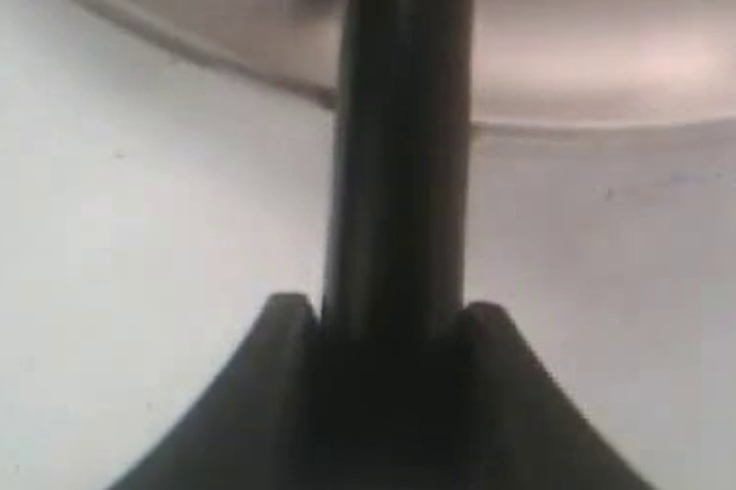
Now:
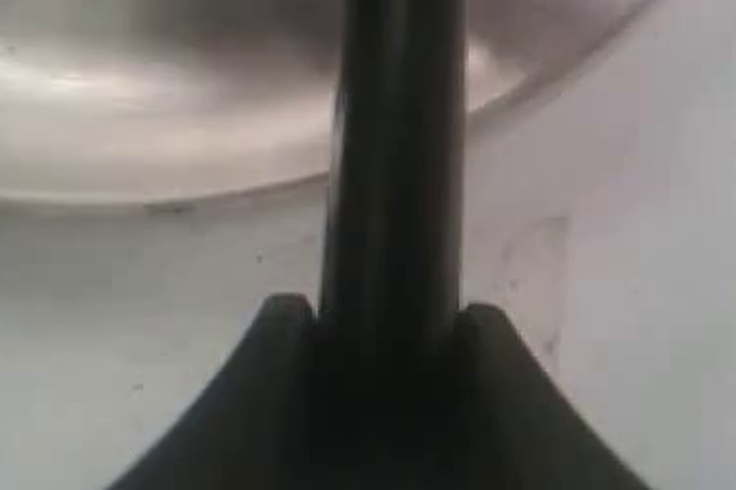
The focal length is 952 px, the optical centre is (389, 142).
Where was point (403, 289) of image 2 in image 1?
moved
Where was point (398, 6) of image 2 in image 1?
moved
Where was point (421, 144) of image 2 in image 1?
moved
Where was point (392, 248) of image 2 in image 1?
moved
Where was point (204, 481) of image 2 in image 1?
on the gripper
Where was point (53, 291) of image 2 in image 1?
hidden
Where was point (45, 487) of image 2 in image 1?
hidden
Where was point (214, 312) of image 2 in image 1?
[570, 235]
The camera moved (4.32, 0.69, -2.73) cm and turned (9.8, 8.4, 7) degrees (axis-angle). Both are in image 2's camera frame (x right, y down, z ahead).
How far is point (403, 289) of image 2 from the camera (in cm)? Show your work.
Match in image 1: it moved, so can't triangulate
Depth ≈ 11.2 cm
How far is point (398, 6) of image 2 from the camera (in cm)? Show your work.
Match in image 1: it moved, so can't triangulate
Depth ≈ 11.8 cm
